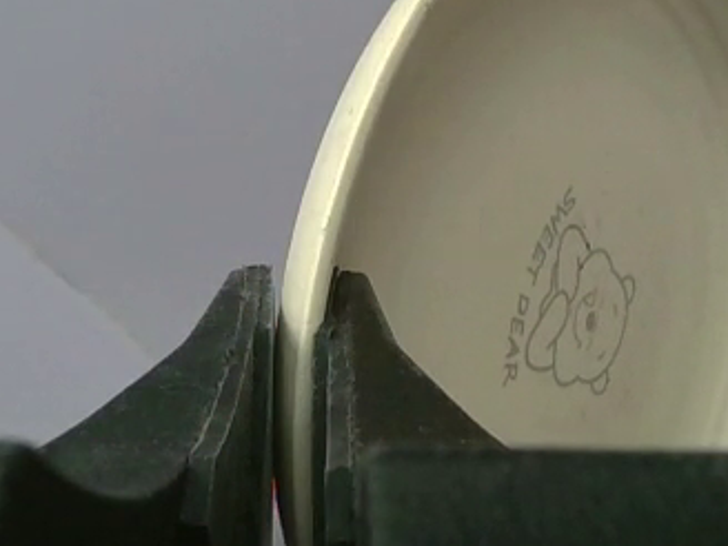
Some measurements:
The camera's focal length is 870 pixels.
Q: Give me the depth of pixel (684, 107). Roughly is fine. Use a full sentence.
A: The z-distance from the camera to pixel (684, 107) is 218 mm.
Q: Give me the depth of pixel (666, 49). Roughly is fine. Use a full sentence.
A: The z-distance from the camera to pixel (666, 49) is 206 mm.
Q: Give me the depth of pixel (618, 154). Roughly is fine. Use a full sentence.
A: The z-distance from the camera to pixel (618, 154) is 203 mm.
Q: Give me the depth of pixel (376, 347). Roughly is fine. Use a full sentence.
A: The z-distance from the camera to pixel (376, 347) is 106 mm.
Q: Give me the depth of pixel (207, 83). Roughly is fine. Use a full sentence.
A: The z-distance from the camera to pixel (207, 83) is 437 mm.
